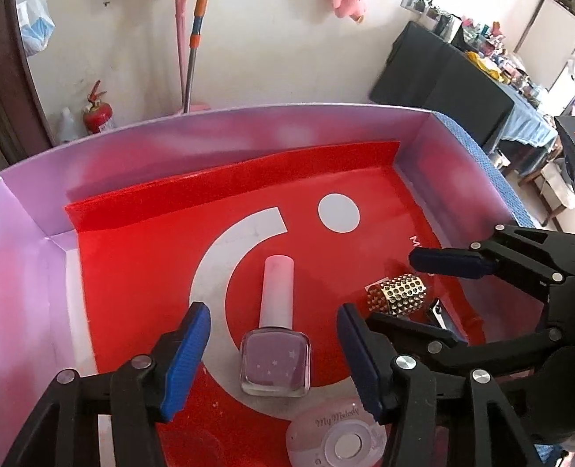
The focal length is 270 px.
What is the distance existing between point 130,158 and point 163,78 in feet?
3.305

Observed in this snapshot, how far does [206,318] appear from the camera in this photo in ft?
0.382

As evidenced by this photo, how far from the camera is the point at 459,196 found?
188 millimetres

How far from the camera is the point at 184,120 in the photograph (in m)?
0.120

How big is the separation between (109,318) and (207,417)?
0.247ft

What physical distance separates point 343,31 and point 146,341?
1270mm

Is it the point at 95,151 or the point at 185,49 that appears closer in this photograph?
the point at 95,151

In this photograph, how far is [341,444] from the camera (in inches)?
3.70

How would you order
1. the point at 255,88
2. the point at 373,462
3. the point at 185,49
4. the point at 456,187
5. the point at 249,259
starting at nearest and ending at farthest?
the point at 373,462 < the point at 249,259 < the point at 456,187 < the point at 185,49 < the point at 255,88

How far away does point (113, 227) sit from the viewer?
0.473 feet

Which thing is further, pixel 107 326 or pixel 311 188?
pixel 311 188

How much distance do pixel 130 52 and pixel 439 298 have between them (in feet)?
3.598

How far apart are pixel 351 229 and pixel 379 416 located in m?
0.138

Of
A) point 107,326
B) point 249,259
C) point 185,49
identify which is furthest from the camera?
point 185,49

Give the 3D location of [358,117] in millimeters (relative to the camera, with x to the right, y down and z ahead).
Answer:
(48, -78, 168)

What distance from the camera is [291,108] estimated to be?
0.467ft

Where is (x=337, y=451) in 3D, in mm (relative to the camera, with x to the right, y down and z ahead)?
(24, 98, 92)

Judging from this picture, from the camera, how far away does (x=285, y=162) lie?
0.174 metres

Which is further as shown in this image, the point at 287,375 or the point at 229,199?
the point at 229,199

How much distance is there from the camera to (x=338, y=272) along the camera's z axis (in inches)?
6.66

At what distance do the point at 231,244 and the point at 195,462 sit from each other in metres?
0.127

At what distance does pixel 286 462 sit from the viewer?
0.104 metres

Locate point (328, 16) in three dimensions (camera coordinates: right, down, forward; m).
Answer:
(0.180, -0.881, 0.839)
